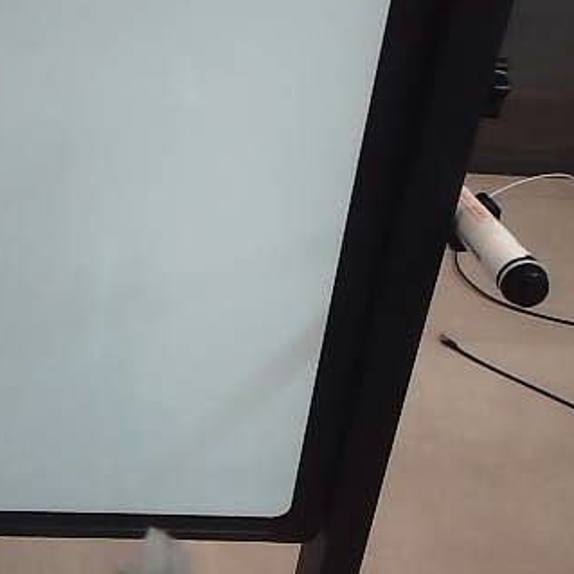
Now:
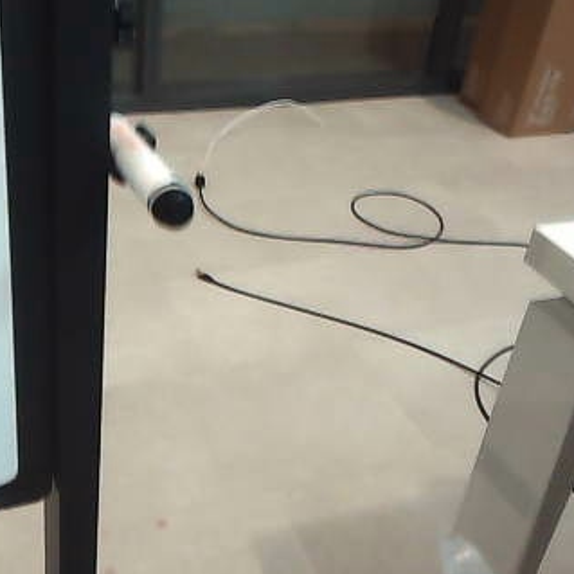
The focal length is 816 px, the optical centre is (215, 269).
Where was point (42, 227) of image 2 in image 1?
[368, 280]
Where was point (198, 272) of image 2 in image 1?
[443, 337]
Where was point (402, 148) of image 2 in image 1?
out of view
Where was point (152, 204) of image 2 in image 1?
[502, 276]
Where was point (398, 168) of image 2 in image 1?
out of view
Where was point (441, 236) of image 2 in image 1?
out of view
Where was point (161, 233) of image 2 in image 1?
hidden
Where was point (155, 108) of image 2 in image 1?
hidden
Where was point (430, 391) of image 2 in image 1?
out of view
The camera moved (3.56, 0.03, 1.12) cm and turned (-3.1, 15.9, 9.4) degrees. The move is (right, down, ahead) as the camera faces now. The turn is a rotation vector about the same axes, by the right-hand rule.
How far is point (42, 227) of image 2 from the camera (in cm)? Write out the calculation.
In image 1: (368, 280)
Lens distortion: small
Without the rotation = (368, 280) rotated by (3.1, -15.9, -9.4) degrees = (137, 230)
Shift in x = 137 − 42 = 95 px
Pixels from centre = 137 − 215 = -78 px
Depth = (focal length × move right − pixels from centre × move ahead) ÷ shift = (816 × 3.56 − (-78) × 1.12) ÷ 95 = (2904.96 − (-87.36)) ÷ 95 = 2992.32 ÷ 95 = 31.5 cm
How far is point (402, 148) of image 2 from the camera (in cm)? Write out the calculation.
In image 1: out of view, so can't triangulate
Estimated depth ≈ 252.7 cm
